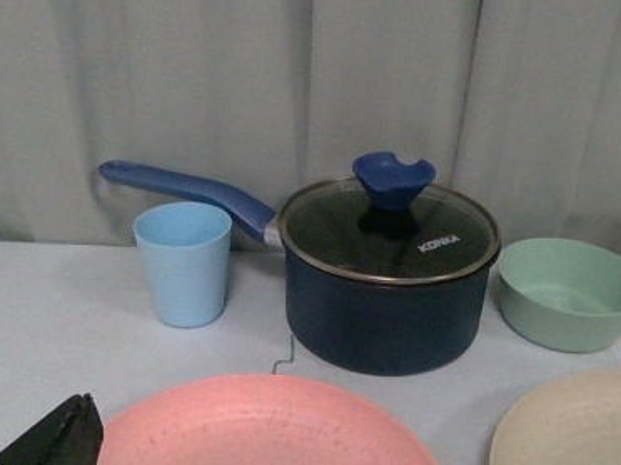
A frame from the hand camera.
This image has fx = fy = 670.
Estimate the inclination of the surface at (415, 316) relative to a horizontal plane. 86°
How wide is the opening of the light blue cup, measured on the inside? 0.069 m
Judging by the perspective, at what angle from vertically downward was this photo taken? 61°
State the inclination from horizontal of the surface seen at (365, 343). 86°
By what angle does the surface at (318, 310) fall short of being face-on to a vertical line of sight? 86°
